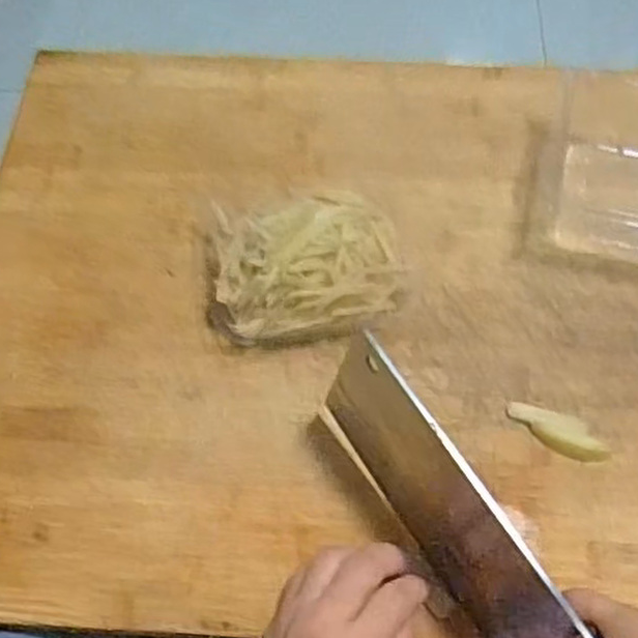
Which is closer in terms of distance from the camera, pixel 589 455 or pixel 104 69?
pixel 589 455

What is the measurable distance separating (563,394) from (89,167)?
15.11 inches

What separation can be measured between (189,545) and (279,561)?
0.054m

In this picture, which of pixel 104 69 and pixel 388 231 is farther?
pixel 104 69

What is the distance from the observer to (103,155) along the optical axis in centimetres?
60.8

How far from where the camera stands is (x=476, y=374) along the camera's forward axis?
0.515 m

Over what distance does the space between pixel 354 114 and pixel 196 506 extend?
1.082ft

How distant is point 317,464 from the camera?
485 mm

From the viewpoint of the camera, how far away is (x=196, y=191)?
58.7 centimetres

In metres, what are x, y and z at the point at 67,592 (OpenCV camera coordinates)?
(-0.145, 0.158, 0.451)

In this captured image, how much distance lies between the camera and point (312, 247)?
50.0cm

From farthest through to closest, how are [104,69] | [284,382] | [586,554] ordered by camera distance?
[104,69], [284,382], [586,554]

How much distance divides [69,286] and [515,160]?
1.126 feet

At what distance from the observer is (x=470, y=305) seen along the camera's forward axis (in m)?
0.541

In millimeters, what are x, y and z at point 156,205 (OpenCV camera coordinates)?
(-120, -84, 582)

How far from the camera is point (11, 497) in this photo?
1.550ft

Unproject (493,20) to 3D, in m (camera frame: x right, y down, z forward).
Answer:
(0.321, -0.549, 1.454)

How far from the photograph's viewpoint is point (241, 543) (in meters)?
0.462

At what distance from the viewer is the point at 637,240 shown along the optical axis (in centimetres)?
56.6

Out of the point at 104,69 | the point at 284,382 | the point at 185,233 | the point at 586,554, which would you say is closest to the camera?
the point at 586,554

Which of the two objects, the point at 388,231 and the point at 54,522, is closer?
the point at 54,522

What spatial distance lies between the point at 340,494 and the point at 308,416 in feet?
0.175

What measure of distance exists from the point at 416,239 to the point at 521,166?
10.9cm
